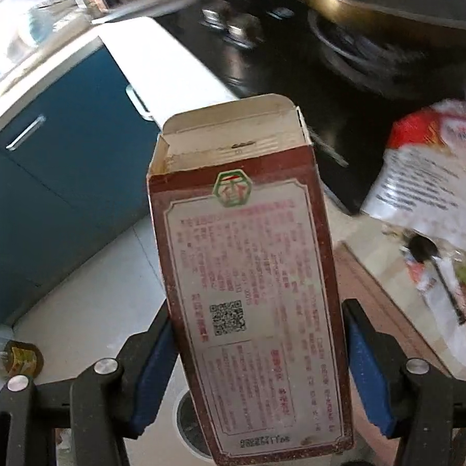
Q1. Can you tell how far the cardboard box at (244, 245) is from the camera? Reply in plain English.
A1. In camera coordinates, the cardboard box at (244, 245) has a depth of 10.2 cm.

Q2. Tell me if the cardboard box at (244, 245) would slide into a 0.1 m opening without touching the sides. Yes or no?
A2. yes

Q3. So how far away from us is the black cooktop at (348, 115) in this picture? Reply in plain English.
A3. The distance between the lens and the black cooktop at (348, 115) is 38.0 cm.

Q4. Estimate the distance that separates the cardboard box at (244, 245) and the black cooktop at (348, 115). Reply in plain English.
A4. Straight-line distance, the cardboard box at (244, 245) to the black cooktop at (348, 115): 33.2 cm.

